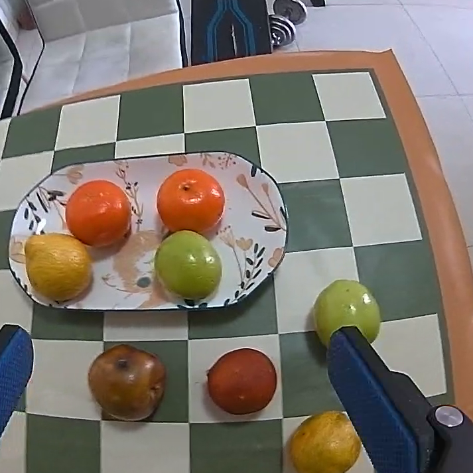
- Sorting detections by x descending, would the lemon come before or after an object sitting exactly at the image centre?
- After
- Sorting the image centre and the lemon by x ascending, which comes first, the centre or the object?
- The object
